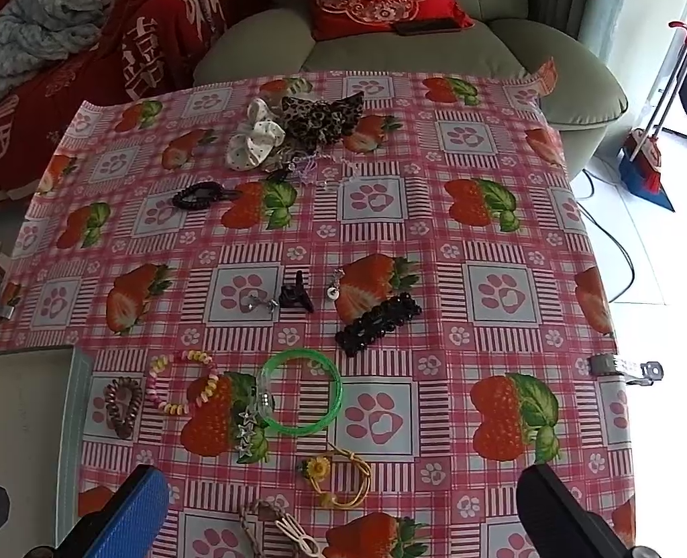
Question: State how much farther from the camera the green armchair at (475, 56) is than the white open box at (10, 423). Give it in centimetres.
Answer: Roughly 48 centimetres.

Question: Which is the more faraway one, the spot at pixel (73, 98) or the spot at pixel (229, 468)?
Answer: The spot at pixel (73, 98).

Question: Does the spot at pixel (341, 275) appear closer to the camera than the spot at pixel (303, 70) in this picture?
Answer: Yes.

